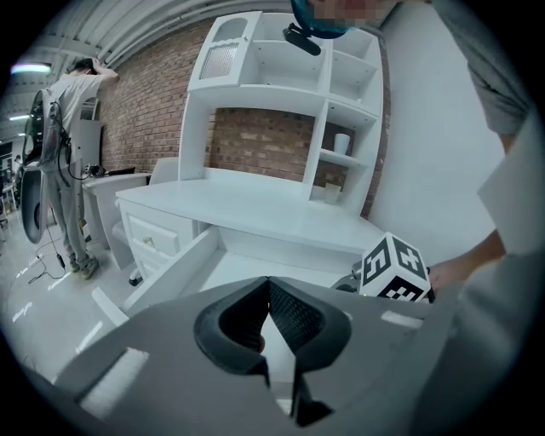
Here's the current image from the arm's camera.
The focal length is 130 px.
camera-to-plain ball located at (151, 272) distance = Not in this picture.
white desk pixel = (255, 209)
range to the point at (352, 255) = 0.330 meters.
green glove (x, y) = Not in this picture.
